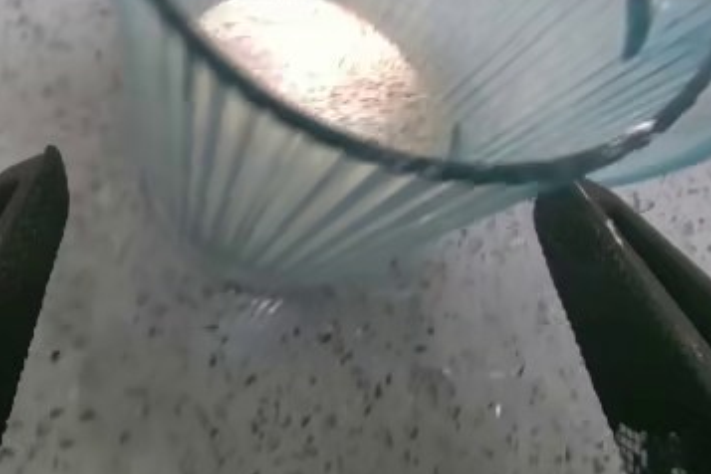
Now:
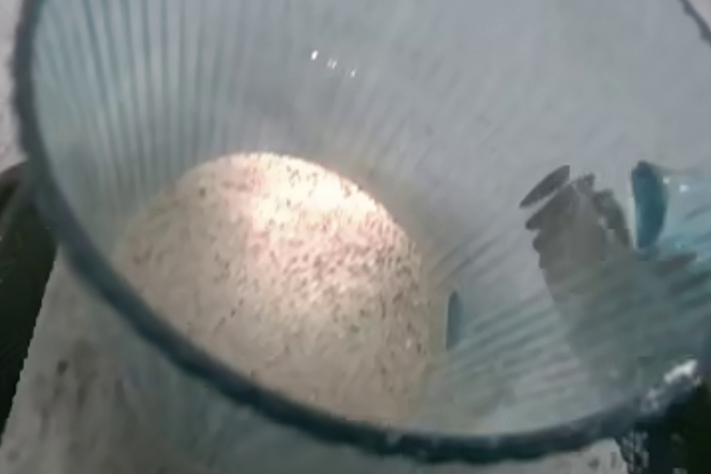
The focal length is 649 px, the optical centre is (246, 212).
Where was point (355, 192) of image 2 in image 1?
[370, 32]
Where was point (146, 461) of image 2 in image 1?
[172, 268]
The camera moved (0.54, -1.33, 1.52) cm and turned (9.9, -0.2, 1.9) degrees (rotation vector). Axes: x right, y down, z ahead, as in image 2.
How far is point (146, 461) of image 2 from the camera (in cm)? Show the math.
In image 1: (172, 268)
Lens distortion: small
With the camera's turn undone = (172, 268) rotated by (-9.9, 0.2, -1.9) degrees = (176, 386)
Disparity in y = 386 - 461 = -75 px
Pixels from centre = 386 - 212 = 174 px
Depth = (focal length · move down - pixels from centre · move ahead) / disparity = (649 · (-1.33) - 174 · 1.52) / (-75) = (-863.17 - 264.48) / (-75) = -1127.65 / (-75) = 15.0 cm
